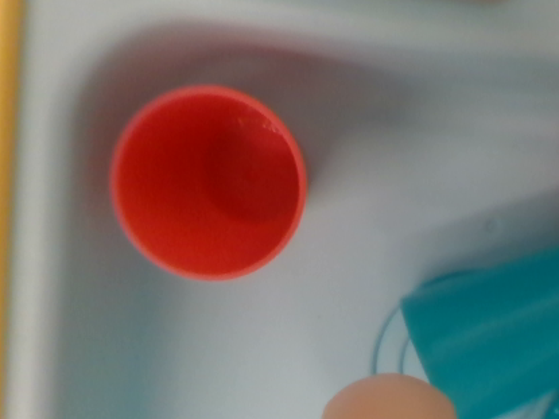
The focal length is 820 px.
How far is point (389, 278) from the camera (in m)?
0.231
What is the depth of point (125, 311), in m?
0.210
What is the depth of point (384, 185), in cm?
22.7
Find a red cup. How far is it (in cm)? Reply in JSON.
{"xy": [208, 171], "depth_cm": 22.3}
